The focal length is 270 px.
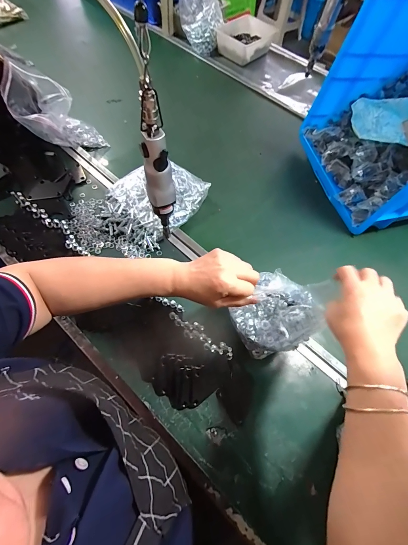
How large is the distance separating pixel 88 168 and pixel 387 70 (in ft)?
2.67

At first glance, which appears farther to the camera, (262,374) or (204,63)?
(204,63)

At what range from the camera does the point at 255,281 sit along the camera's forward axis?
36.0cm

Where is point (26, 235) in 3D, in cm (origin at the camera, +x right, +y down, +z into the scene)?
(-38.9, -8.1, 58.6)

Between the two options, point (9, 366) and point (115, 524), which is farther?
point (9, 366)

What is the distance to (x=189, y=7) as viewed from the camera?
0.97 metres

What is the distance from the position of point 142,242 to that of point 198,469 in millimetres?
446

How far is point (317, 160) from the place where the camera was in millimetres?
749

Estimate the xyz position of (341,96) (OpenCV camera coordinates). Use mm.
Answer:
(368, -470, 713)

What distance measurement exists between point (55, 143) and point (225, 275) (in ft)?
2.04

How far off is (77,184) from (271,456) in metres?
0.73

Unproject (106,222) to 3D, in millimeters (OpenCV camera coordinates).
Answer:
(-228, -116, 624)

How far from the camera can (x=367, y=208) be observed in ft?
2.11

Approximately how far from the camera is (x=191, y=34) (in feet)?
3.24

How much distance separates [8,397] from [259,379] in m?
0.39

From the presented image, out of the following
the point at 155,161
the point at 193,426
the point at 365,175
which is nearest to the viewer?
the point at 155,161

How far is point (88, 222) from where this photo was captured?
62.6 cm

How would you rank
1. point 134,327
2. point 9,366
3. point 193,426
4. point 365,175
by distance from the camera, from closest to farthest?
1. point 9,366
2. point 193,426
3. point 134,327
4. point 365,175

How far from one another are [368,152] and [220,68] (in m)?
0.66

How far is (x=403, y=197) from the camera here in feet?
1.78

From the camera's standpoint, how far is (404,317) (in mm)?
314

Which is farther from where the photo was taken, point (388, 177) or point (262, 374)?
point (388, 177)

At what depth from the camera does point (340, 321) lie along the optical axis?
0.32 m
